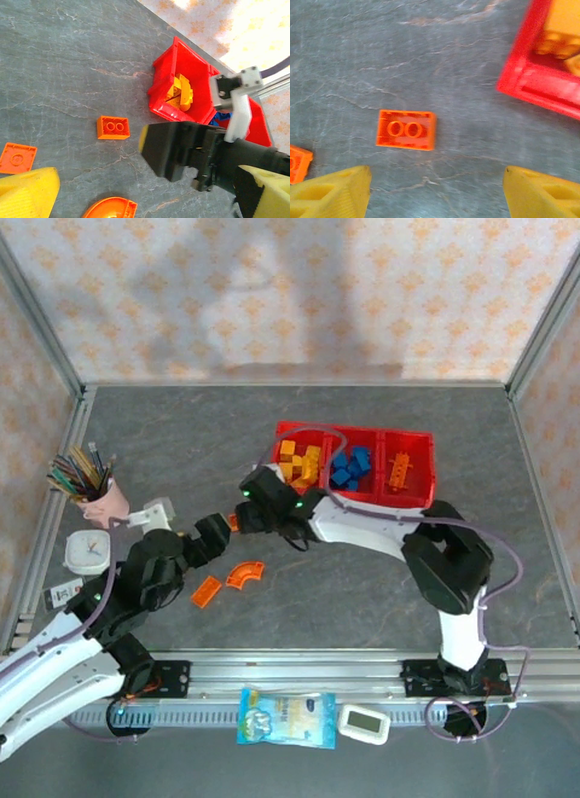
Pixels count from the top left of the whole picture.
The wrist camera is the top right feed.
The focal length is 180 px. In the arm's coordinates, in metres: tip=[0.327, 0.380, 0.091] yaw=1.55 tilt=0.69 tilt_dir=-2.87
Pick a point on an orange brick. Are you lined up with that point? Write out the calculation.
Orange brick: at (406, 130)
Going straight down, the gripper lands at: (455, 162)
Gap right in the picture ~ -0.039 m
Gap up in the picture ~ 0.027 m
Picture right, in the arm's axes = (cos(yaw), sin(yaw)) = (cos(1.55), sin(1.55)) = (0.021, 1.000)
Picture up, in the arm's axes = (-sin(yaw), cos(yaw)) = (-1.000, 0.021)
Move = gap right * picture right + gap up * picture up = -0.039 * (0.021, 1.000) + 0.027 * (-1.000, 0.021) = (-0.028, -0.038) m
New position = tip + move = (0.327, 0.380) + (-0.028, -0.038) = (0.299, 0.342) m
Distance to move = sqrt((-0.028)**2 + (-0.038)**2) = 0.047 m
Lined up (within 0.02 m)? 0.047 >= 0.02, so no
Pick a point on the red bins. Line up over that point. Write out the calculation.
Red bins: at (534, 86)
Going straight down, the gripper lands at: (455, 162)
Gap right in the picture ~ 0.062 m
Gap up in the picture ~ 0.054 m
Picture right, in the arm's axes = (cos(yaw), sin(yaw)) = (cos(1.55), sin(1.55)) = (0.021, 1.000)
Picture up, in the arm's axes = (-sin(yaw), cos(yaw)) = (-1.000, 0.021)
Move = gap right * picture right + gap up * picture up = 0.062 * (0.021, 1.000) + 0.054 * (-1.000, 0.021) = (-0.053, 0.063) m
New position = tip + move = (0.327, 0.380) + (-0.053, 0.063) = (0.274, 0.443) m
Distance to move = sqrt((-0.053)**2 + 0.063**2) = 0.082 m
Lined up to begin with (within 0.02 m)? 0.082 >= 0.02, so no
